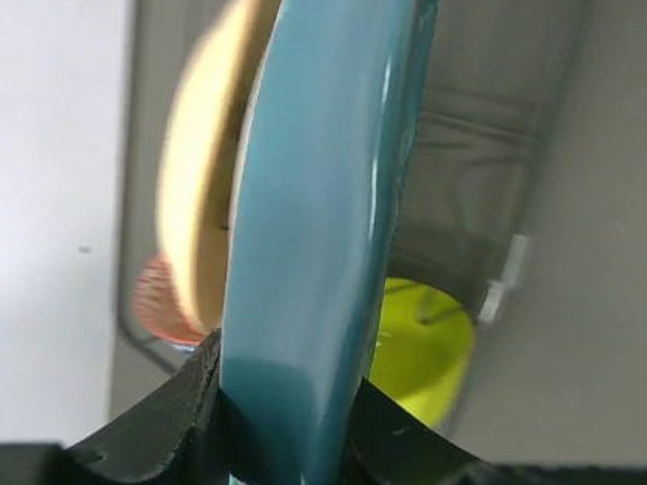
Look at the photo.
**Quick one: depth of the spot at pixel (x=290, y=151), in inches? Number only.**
3.5

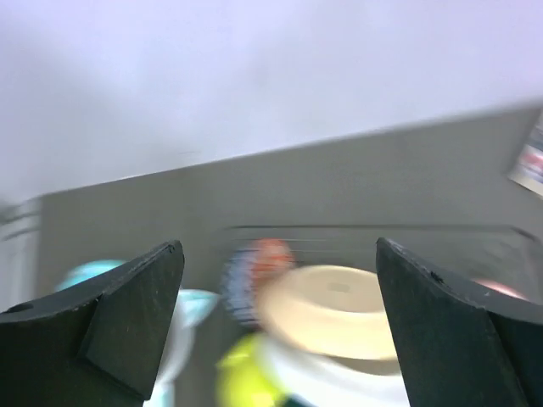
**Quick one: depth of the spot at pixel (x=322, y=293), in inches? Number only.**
14.7

